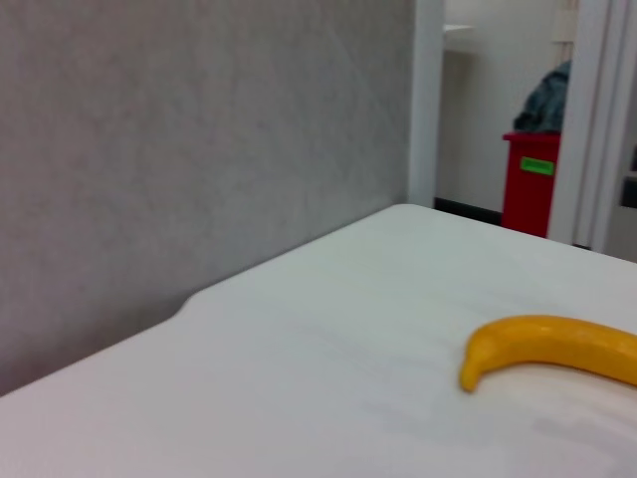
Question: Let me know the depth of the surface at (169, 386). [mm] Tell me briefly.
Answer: From the viewpoint of this photo, the surface at (169, 386) is 500 mm away.

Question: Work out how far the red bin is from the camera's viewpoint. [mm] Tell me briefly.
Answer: In this image, the depth of the red bin is roughly 1783 mm.

